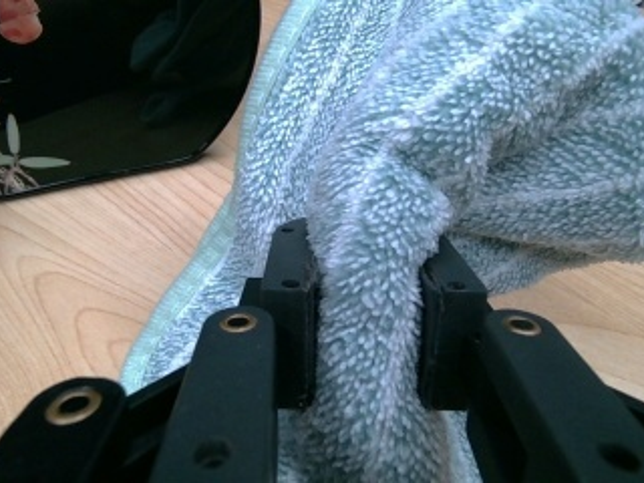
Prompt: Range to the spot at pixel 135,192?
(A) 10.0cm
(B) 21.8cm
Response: B

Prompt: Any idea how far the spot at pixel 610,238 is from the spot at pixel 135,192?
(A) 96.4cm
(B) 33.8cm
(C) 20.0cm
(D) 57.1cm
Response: C

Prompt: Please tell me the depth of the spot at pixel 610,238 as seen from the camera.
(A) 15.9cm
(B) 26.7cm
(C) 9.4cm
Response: C

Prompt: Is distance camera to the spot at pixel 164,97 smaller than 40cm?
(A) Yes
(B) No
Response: A

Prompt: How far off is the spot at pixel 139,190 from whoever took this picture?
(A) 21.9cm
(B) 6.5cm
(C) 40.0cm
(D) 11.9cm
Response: A

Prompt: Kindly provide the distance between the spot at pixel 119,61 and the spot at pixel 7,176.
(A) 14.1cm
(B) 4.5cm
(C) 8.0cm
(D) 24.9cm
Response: C

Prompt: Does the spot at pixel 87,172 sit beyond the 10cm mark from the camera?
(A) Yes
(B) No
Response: A

